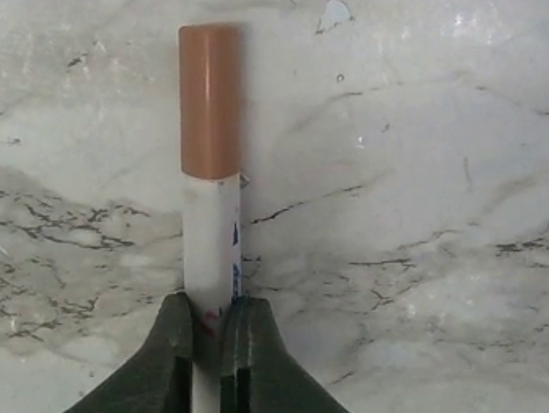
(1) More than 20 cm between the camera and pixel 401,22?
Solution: No.
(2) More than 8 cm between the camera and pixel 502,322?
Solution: Yes.
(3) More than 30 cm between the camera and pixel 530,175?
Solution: No.
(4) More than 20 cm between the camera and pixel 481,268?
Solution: No.
